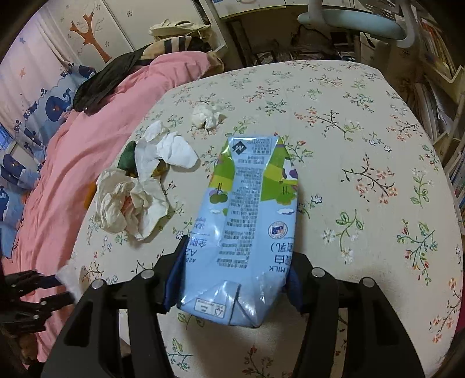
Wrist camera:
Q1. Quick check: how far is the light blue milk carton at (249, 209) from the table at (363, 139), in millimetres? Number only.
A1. 146

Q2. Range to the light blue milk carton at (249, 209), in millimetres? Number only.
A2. 103

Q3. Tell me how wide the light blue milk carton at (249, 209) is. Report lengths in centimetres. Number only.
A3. 5.7

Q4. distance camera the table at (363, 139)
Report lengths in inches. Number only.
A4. 5.5

